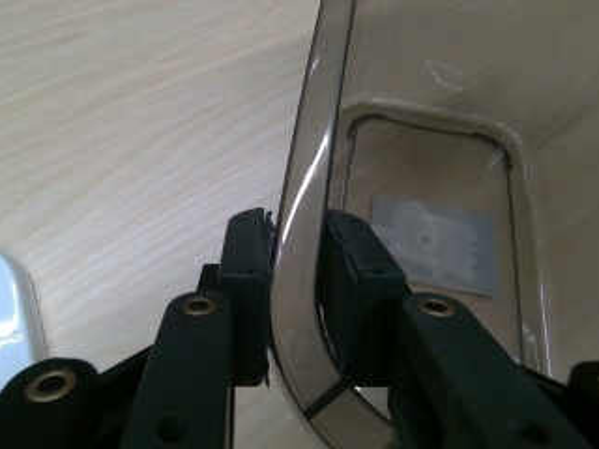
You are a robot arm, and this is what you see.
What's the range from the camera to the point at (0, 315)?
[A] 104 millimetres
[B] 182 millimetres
B
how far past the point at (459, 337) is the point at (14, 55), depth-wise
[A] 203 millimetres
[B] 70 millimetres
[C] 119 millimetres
A
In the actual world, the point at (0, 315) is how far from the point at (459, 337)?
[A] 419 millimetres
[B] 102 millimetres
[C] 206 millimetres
C
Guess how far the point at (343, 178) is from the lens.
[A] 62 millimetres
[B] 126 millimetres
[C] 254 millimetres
C
